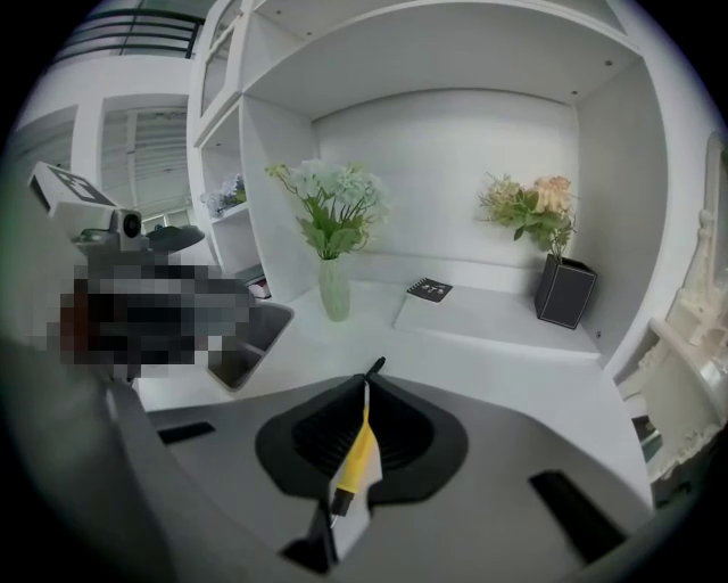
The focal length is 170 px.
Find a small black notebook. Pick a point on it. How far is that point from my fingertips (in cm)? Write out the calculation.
Where the fingertips would meet: pixel (356, 371), depth: about 10.7 cm
Small black notebook: pixel (432, 289), depth: about 39.0 cm
Forward = object depth - fingertip depth = 39.0 - 10.7 = 28.3 cm
Right of the fingertips: about 16.2 cm
Down from the fingertips: about -5.5 cm
Straight-line distance = sqrt(forward^2 + right^2 + down^2) = sqrt(28.3^2 + 16.2^2 + (-5.5)^2) = 33.1 cm
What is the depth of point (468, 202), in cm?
34.3
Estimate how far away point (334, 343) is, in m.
0.290
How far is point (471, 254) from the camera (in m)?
0.385
